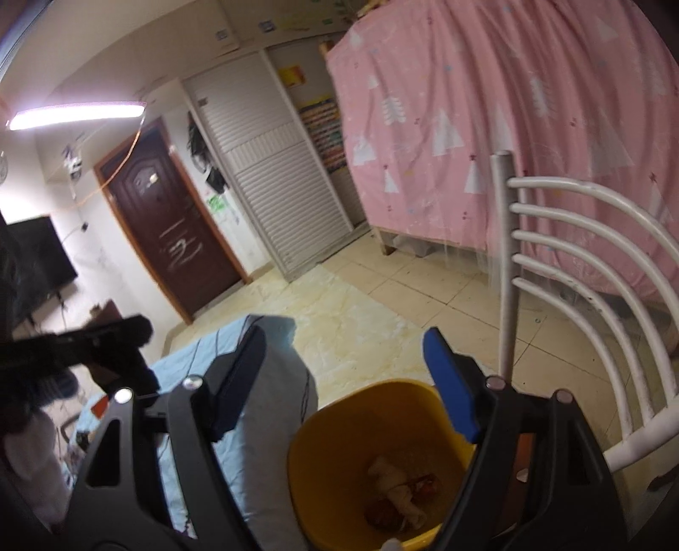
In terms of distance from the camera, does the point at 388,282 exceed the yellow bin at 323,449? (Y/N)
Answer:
Y
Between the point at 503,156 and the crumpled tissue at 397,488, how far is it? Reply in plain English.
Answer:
roughly 0.52 m
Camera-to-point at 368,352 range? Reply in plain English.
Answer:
About 1.24 m from the camera.
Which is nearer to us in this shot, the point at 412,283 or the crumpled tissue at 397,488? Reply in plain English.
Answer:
That would be the crumpled tissue at 397,488.
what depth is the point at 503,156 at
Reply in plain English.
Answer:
I'd estimate 0.26 m.
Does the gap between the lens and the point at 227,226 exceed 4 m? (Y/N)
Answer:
N
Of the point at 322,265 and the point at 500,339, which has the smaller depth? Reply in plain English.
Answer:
The point at 500,339 sits closer.
